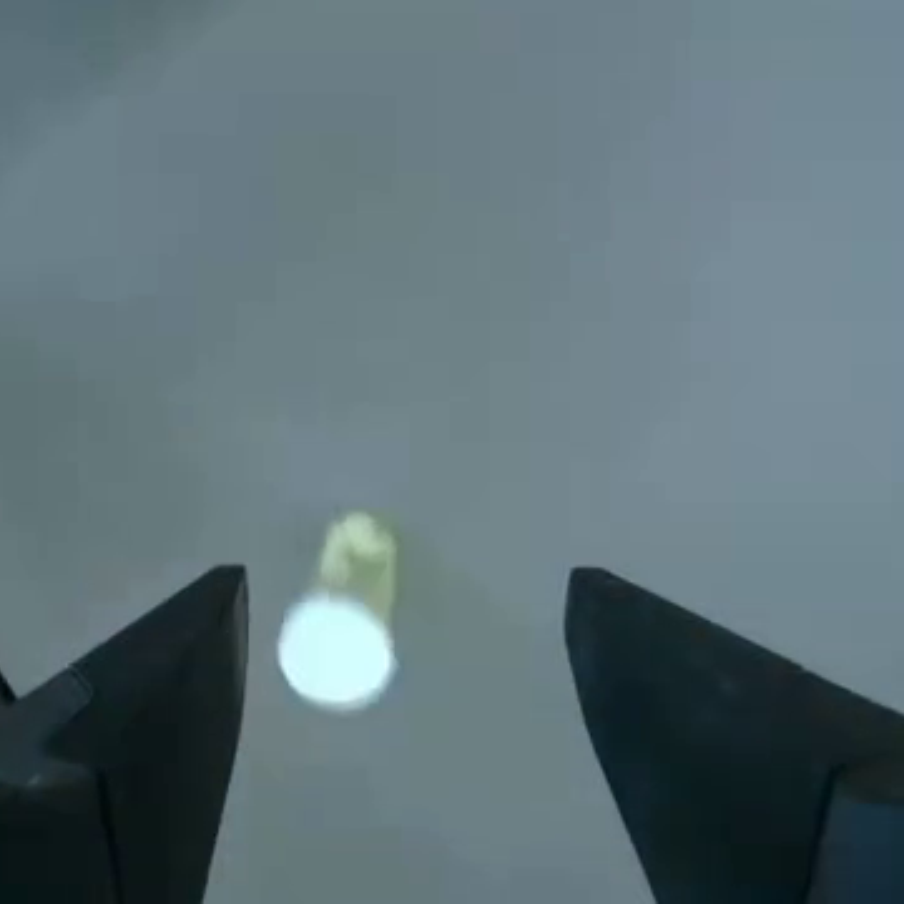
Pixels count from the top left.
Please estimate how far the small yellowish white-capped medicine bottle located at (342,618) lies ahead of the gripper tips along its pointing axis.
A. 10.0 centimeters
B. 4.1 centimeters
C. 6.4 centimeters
C
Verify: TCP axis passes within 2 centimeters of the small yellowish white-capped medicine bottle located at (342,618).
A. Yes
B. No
B
